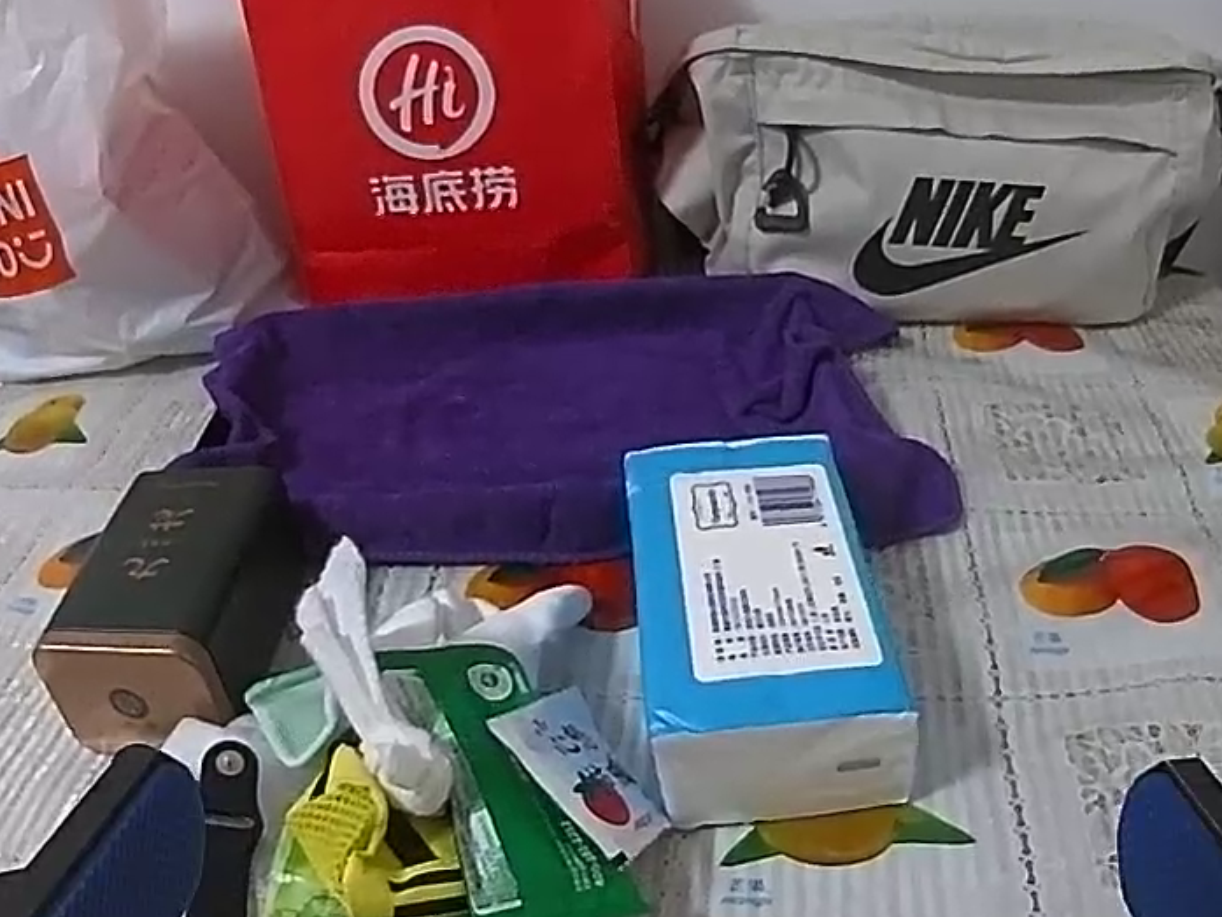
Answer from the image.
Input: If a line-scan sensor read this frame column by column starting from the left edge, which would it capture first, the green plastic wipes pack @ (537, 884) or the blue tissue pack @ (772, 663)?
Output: the green plastic wipes pack
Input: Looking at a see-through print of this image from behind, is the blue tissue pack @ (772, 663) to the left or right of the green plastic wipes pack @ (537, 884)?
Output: left
